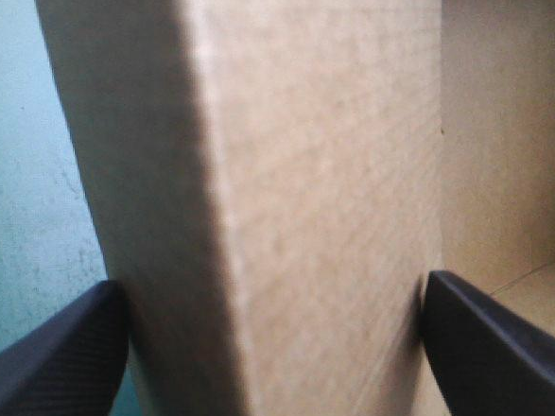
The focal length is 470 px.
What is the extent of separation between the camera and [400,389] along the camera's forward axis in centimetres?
11.6

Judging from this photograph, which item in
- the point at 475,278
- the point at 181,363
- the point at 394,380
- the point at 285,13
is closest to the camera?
the point at 285,13

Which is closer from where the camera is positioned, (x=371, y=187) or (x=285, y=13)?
(x=285, y=13)

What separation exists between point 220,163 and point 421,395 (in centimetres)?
10.2

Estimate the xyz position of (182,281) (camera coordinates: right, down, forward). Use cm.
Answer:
(-1.6, 1.2, 7.7)

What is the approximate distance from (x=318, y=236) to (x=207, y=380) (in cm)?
3.0

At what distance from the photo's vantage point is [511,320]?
92 millimetres

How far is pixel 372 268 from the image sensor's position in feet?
0.32

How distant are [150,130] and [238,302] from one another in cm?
2.9

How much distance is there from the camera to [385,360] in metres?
0.11

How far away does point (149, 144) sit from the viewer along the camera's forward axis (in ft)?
0.24

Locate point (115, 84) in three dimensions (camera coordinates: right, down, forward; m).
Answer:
(-0.027, -0.021, 0.079)

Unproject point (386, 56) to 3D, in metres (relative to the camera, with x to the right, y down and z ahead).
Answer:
(0.024, -0.033, 0.101)

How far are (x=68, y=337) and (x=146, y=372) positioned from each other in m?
0.03

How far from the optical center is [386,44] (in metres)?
0.10

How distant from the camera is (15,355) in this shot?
0.09 m

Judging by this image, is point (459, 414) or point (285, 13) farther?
point (459, 414)

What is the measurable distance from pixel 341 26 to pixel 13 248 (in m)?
0.35

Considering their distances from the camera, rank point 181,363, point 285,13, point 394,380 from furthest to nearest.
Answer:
point 394,380
point 181,363
point 285,13

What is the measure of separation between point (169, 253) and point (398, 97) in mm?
65

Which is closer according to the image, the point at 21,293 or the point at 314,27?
the point at 314,27

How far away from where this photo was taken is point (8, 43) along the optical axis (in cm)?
41.2

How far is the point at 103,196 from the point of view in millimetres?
103
